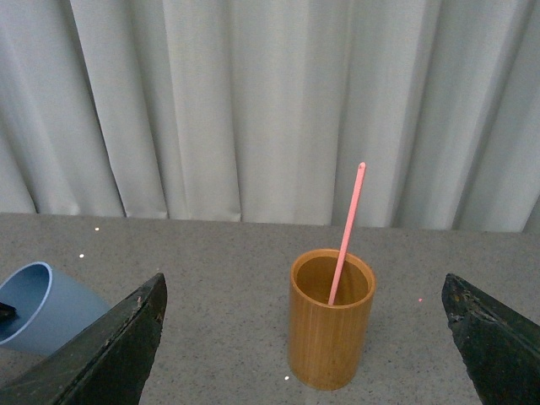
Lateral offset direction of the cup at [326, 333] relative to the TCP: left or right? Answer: right
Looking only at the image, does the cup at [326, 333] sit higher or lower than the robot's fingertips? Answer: lower
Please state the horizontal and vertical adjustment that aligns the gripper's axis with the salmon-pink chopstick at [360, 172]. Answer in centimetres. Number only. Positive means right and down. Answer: [8.2, 7.0]
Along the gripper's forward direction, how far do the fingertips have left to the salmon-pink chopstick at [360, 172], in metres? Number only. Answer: 0.234
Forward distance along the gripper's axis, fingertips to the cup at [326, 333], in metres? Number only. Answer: 0.135
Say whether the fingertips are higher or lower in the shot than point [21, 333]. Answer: higher
